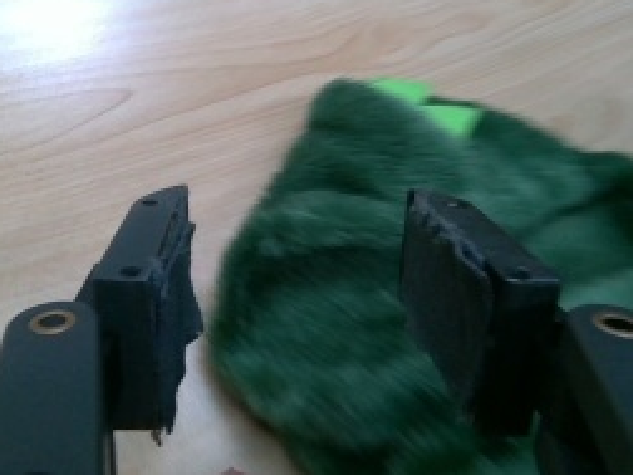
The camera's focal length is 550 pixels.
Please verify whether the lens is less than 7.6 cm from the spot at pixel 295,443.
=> No.
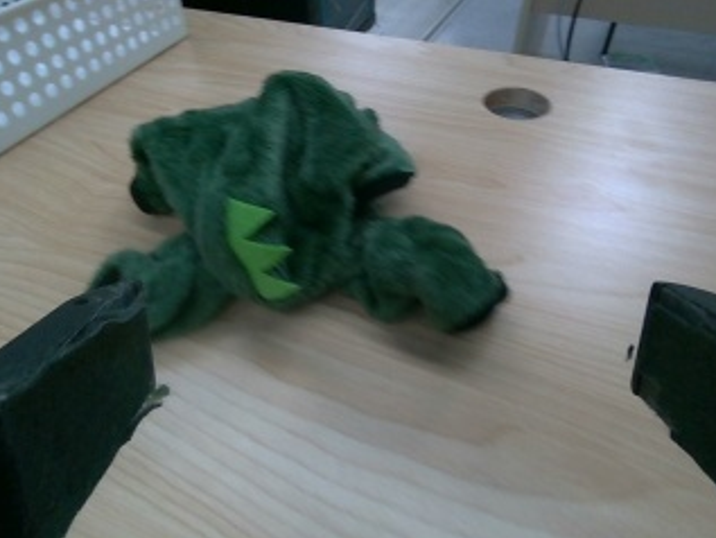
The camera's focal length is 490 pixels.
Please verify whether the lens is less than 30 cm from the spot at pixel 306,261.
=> Yes.
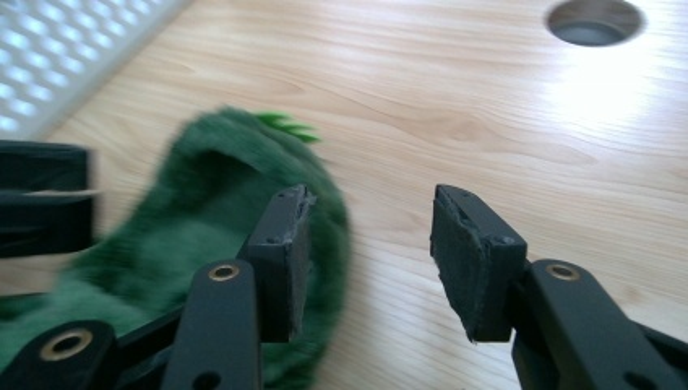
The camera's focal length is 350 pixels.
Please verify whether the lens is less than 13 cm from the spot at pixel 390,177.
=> No.
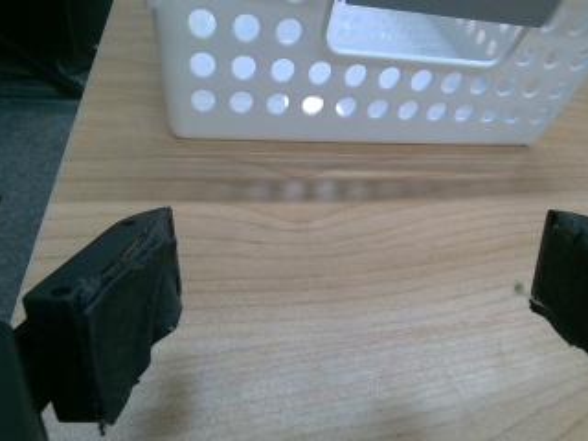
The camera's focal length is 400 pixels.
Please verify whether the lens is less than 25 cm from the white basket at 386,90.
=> Yes.
